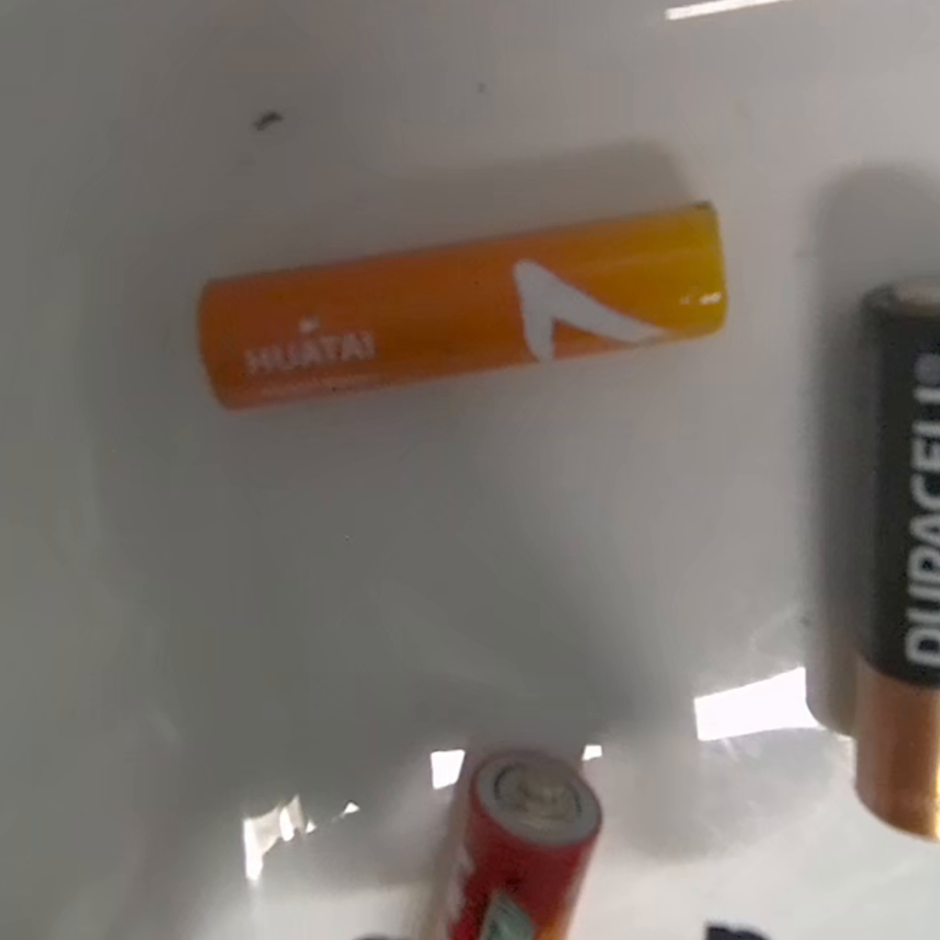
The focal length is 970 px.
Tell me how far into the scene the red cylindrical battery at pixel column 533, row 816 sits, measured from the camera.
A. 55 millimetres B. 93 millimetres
B
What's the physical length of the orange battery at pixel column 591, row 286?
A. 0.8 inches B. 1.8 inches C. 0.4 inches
B
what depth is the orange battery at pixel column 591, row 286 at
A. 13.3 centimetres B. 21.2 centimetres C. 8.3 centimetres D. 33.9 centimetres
C
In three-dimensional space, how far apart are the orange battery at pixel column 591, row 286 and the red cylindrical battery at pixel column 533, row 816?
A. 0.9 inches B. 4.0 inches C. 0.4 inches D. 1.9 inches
D
